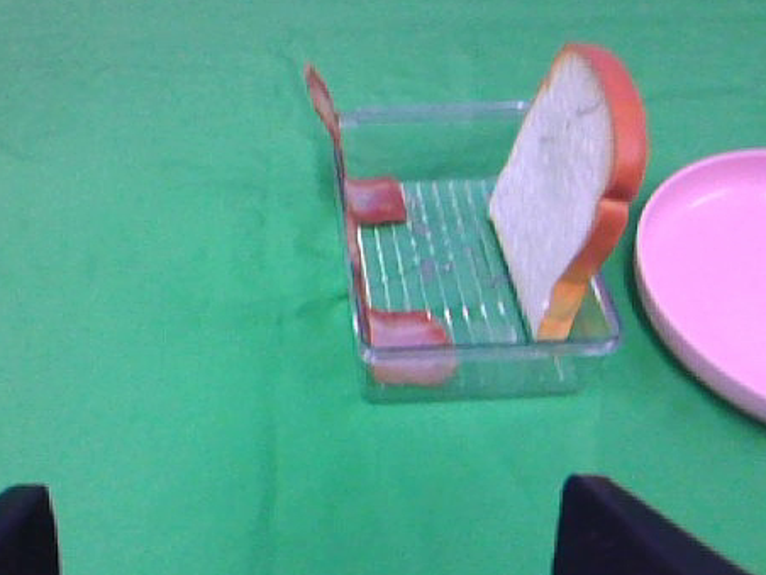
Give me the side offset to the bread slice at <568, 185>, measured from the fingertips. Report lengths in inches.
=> Right: 5.5 in
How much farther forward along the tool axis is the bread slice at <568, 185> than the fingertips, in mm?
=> 320 mm
